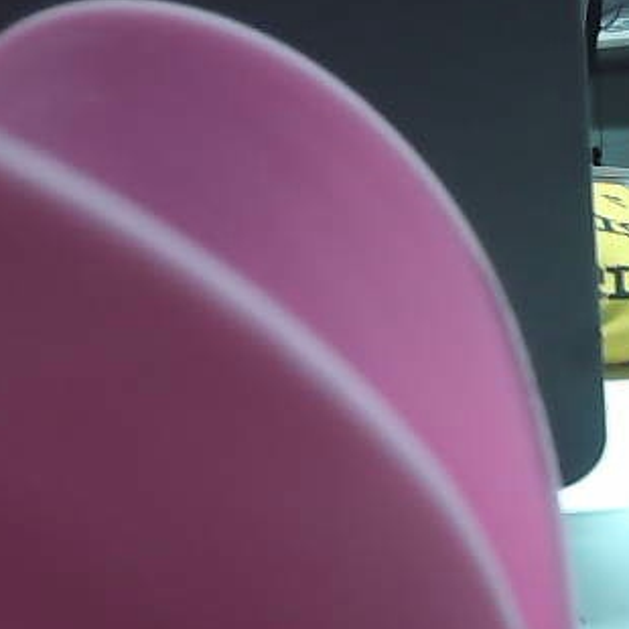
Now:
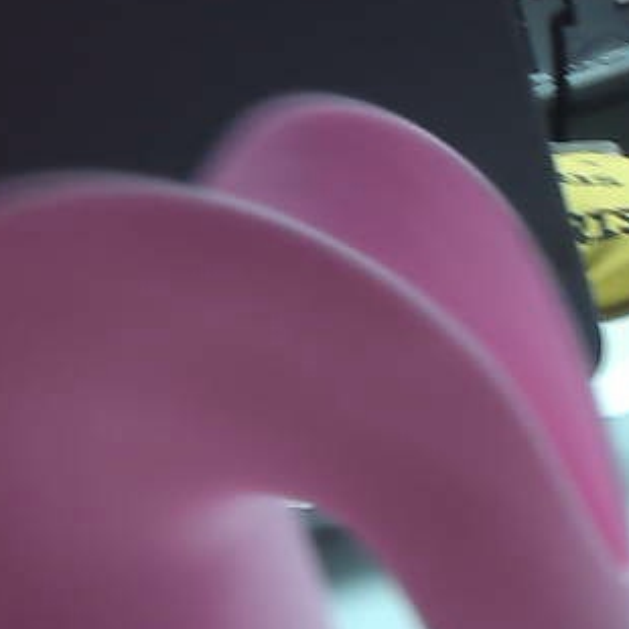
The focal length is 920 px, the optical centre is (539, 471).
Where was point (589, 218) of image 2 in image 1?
[607, 272]
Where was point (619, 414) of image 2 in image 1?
[604, 508]
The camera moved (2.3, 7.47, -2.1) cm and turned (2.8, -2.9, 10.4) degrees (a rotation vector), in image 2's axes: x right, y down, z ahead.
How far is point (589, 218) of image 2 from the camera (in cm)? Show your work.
Match in image 1: (607, 272)
Lens distortion: small
Without the rotation = (607, 272) rotated by (-2.8, 2.9, -10.4) degrees = (620, 305)
Shift in y = 305 - 218 = 87 px
Pixels from centre = 305 - 471 = -166 px
Depth = (focal length × move down - pixels from centre × move ahead) / shift = (920 × 7.47 - (-166) × (-2.1)) / 87 = (6872.4 - 348.6) / 87 = 6523.8 / 87 = 75.0 cm
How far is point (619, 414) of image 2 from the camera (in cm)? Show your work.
Match in image 1: (604, 508)
Lens distortion: small
Without the rotation = (604, 508) rotated by (-2.8, 2.9, -10.4) degrees = (661, 537)
Shift in y = 537 - 414 = 123 px
Pixels from centre = 537 - 471 = 66 px
Depth = (focal length × move down - pixels from centre × move ahead) / shift = (920 × 7.47 - 66 × (-2.1)) / 123 = (6872.4 - (-138.6)) / 123 = 7011 / 123 = 57.0 cm
